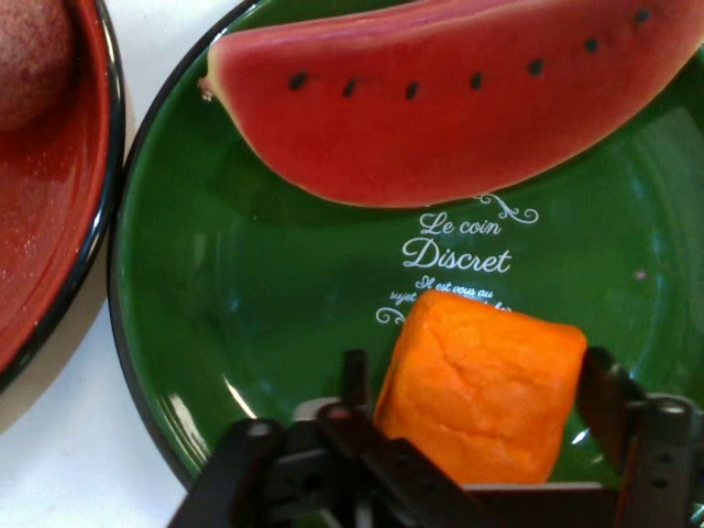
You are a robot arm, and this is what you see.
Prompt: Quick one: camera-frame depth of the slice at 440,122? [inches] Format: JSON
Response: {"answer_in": 8.1}

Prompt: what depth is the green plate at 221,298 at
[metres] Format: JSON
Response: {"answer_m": 0.243}

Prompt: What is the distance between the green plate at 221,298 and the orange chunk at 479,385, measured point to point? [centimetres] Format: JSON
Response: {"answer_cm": 10.5}

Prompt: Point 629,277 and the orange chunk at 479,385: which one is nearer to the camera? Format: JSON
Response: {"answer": "orange chunk at 479,385"}

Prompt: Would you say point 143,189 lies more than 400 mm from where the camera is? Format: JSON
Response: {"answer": false}

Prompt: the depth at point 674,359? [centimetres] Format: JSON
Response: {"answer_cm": 23.4}

